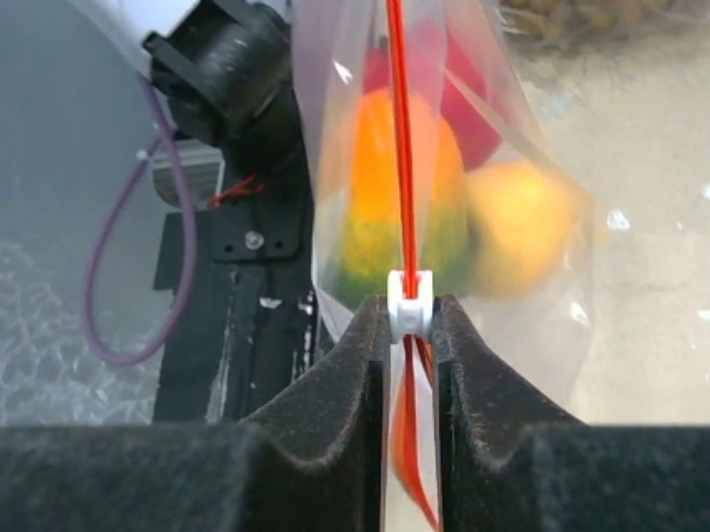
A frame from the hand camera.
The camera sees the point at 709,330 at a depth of 39.1 centimetres.
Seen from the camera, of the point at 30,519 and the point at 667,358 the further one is the point at 667,358.
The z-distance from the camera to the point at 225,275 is 49.8 centimetres.
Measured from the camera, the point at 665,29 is 48.6 centimetres away.
